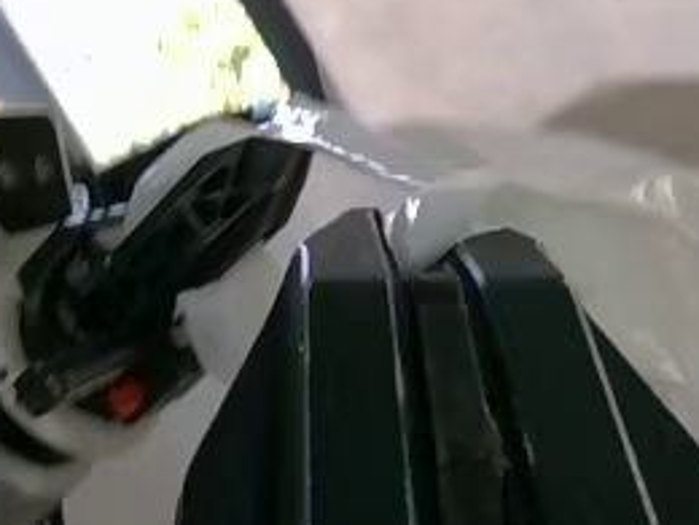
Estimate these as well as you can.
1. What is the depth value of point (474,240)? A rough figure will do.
9 centimeters
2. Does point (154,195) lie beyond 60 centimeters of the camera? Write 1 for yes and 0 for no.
0
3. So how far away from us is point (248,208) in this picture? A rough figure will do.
28 centimeters
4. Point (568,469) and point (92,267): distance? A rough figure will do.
25 centimeters
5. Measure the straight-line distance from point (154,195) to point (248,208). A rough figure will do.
3 centimeters
